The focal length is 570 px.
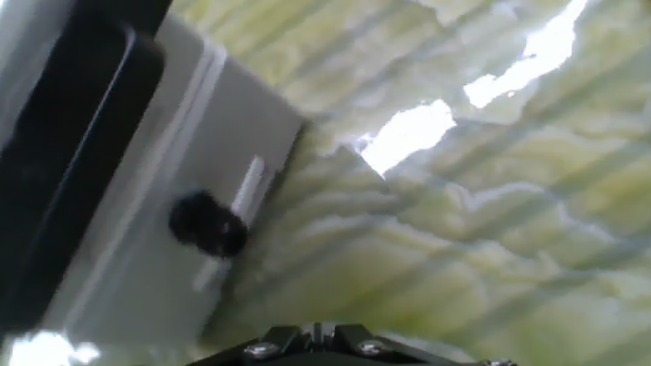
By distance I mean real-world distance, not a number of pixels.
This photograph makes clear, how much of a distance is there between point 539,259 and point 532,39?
125mm

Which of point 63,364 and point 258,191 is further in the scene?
point 63,364

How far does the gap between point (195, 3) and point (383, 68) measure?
0.596 ft

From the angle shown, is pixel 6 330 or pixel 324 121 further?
pixel 324 121

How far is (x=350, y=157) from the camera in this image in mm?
354

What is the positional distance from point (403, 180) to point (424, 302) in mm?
71

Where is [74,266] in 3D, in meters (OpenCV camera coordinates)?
(-0.117, 0.039, 0.267)

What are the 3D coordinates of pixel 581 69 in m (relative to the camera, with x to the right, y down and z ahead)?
(0.138, -0.061, 0.306)

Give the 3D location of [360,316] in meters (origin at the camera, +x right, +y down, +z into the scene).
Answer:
(0.020, 0.076, 0.323)

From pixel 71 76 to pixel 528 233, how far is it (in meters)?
0.228

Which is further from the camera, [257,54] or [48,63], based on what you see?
[257,54]

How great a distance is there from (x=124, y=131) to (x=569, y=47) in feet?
0.778

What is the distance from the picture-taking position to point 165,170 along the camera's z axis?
0.933 ft

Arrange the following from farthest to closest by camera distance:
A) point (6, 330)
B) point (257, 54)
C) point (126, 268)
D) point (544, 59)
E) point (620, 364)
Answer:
point (257, 54) > point (544, 59) > point (126, 268) > point (620, 364) > point (6, 330)

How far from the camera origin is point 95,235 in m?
0.269

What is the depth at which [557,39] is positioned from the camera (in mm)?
316

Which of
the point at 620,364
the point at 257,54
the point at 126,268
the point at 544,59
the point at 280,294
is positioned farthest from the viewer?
the point at 257,54

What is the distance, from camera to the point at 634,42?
298mm

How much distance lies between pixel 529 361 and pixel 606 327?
0.039 m

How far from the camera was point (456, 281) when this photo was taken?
1.002ft

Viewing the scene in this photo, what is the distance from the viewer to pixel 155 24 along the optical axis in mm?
250

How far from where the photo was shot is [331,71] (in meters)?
0.378

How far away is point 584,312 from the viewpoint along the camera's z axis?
274 millimetres
